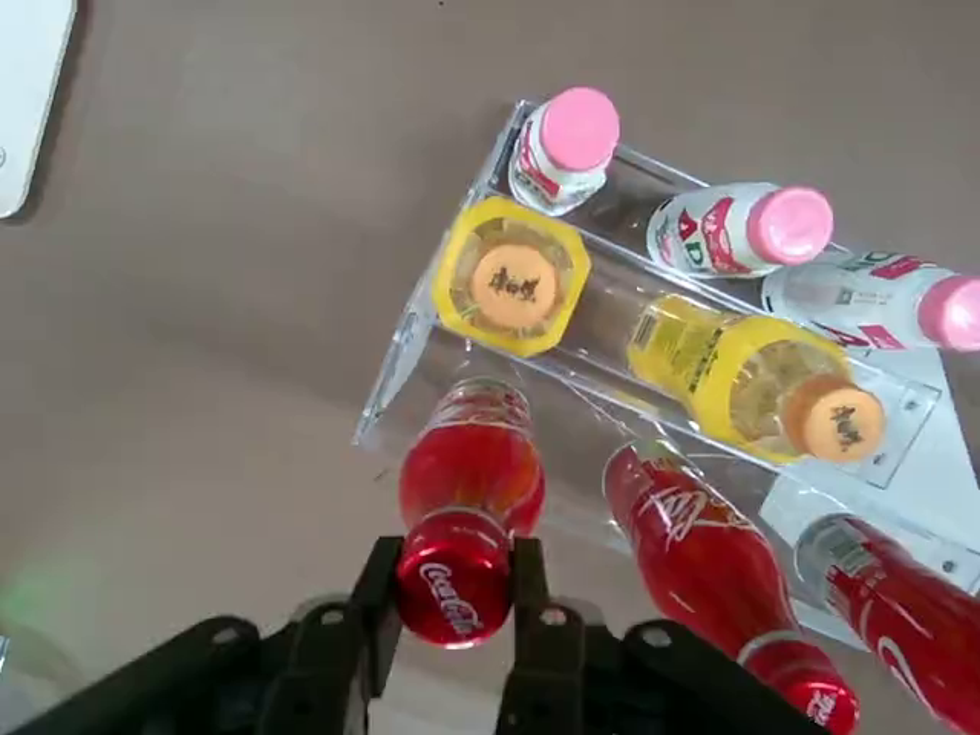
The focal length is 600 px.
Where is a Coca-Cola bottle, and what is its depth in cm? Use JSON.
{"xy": [913, 619], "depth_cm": 26.1}
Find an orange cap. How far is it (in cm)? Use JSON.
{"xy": [832, 420], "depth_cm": 21.2}
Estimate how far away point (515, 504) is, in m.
0.175
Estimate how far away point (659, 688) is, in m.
0.095
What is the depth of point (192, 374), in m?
0.527
